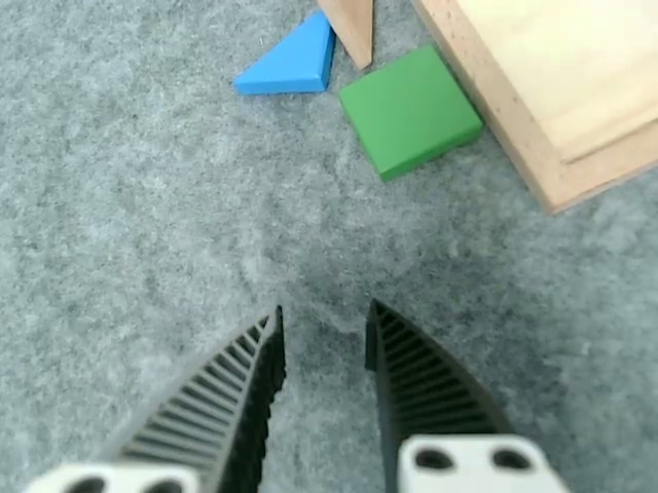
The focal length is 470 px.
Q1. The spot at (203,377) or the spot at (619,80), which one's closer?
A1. The spot at (203,377).

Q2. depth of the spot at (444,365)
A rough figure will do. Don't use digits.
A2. Ten centimetres.

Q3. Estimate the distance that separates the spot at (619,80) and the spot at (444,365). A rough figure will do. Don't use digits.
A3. Ten centimetres.

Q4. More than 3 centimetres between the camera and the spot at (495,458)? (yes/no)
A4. Yes.

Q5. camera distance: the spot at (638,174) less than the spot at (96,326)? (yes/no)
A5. Yes.

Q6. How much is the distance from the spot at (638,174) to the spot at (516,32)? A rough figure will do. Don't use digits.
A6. Five centimetres.

